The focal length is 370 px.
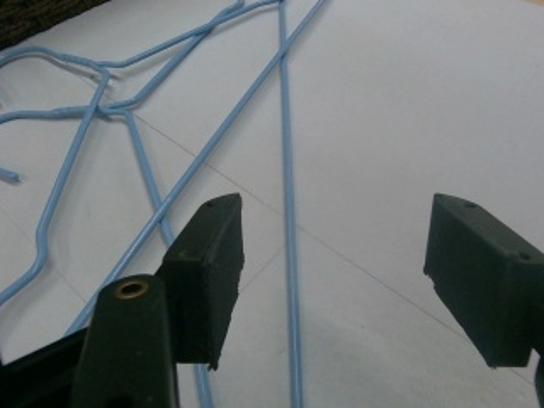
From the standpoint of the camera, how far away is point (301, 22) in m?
0.296

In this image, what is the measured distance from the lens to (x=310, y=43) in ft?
0.926

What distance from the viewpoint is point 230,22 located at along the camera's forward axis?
308 millimetres

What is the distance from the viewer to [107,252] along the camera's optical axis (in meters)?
0.189

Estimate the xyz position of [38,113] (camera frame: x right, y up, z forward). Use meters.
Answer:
(-0.152, 0.059, 0.252)

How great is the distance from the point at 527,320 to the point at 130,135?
228 mm

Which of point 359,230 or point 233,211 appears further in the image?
point 359,230

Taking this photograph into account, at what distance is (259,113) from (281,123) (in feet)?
0.058

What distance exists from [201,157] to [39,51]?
0.179 meters

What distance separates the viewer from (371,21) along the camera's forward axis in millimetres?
296

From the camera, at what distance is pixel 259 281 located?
0.565ft

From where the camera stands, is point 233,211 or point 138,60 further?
point 138,60

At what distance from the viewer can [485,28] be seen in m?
0.279

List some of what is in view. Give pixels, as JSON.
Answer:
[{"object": "hanger wire", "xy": [286, 170]}]

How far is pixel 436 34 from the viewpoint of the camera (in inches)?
10.95

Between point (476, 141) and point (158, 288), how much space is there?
0.208 m

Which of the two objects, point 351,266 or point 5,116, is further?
point 5,116

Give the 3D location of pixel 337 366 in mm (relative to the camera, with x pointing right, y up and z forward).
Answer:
(27, -65, 147)
